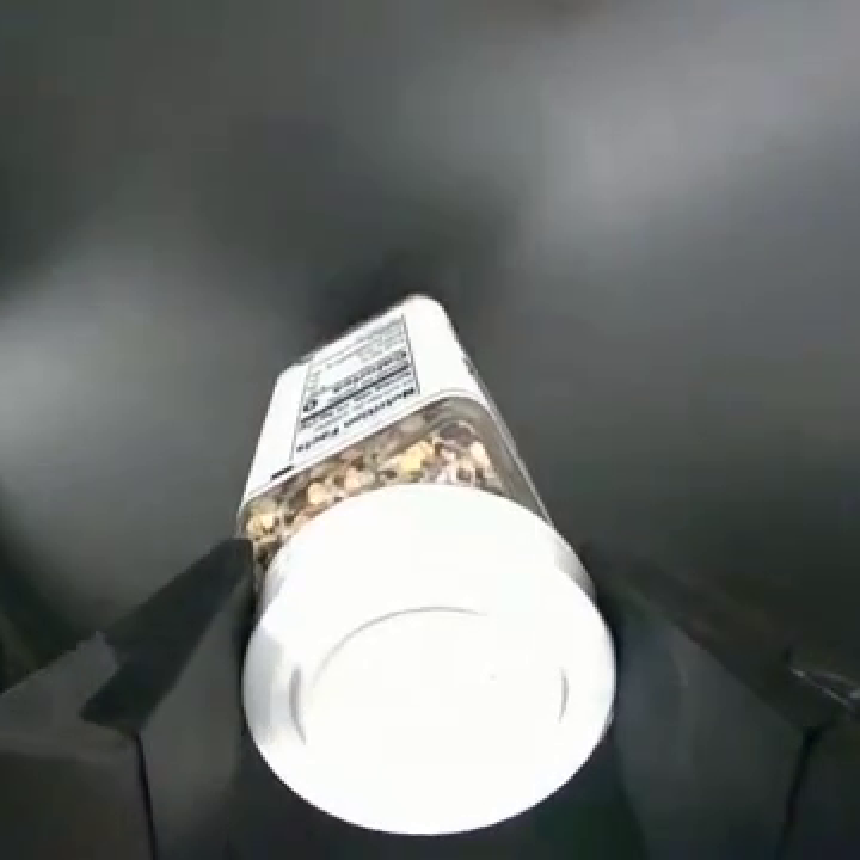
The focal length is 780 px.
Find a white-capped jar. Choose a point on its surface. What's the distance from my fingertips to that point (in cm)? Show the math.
Where the fingertips would meet: at (422, 572), depth ≈ 11.0 cm
White-capped jar: at (431, 660), depth ≈ 8.4 cm
Ahead = object depth - fingertip depth = 8.4 - 11.0 = -2.6 cm
Right of the fingertips ≈ -0.1 cm
Down from the fingertips ≈ 0.5 cm
Straight-line distance = √(ahead² + right² + down²) = √((-2.6)² + (-0.1)² + 0.5²) = 2.6 cm
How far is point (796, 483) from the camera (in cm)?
25.2
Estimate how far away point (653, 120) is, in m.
0.210
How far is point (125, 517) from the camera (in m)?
0.249
